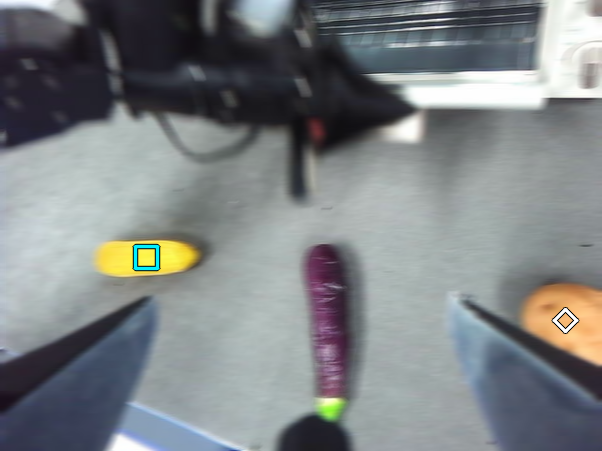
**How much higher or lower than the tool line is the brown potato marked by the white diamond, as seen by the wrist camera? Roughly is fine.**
Down: 0.10 metres.

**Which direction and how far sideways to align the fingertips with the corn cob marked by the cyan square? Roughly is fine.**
Left: 0.18 metres.

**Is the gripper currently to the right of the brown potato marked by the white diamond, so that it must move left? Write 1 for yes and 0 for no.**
0

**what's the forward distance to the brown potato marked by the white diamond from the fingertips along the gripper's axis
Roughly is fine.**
0.14 metres.

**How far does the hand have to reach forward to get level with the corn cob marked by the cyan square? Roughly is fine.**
0.32 metres.

